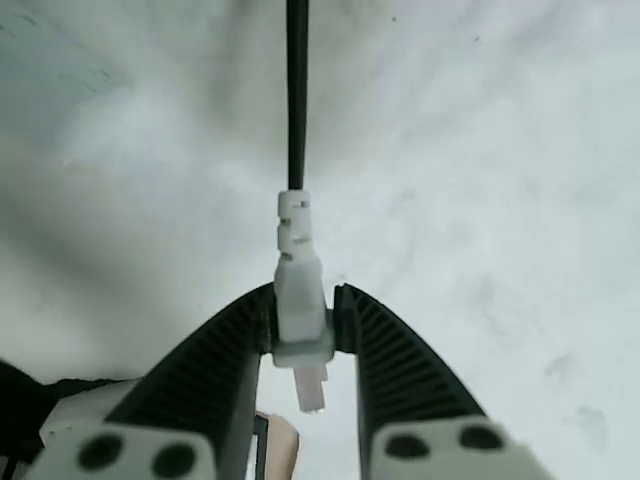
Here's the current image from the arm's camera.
distance camera the spot at pixel <526, 207>
(Unit: centimeters) Roughly is fine. -> Around 15 centimetres
Compute the depth of the spot at pixel <225, 322> in camera coordinates. (Unit: centimeters) Roughly is fine. -> Around 11 centimetres
Depth estimate for the spot at pixel <522, 431>, please. (Unit: centimeters) Roughly is fine. -> Around 21 centimetres
Depth estimate for the spot at pixel <263, 161>, please. (Unit: centimeters) Roughly is fine. -> Around 15 centimetres
How long would a straight line from the spot at pixel <526, 207> to the spot at pixel <522, 431> be in centimeters? Roughly is fine. -> Around 12 centimetres
Figure out whether the spot at pixel <385, 212> or the spot at pixel <330, 49> is nearer the camera. -> The spot at pixel <330, 49>
Depth reading at the spot at pixel <376, 224> in centimeters? Roughly is fine. -> Around 16 centimetres
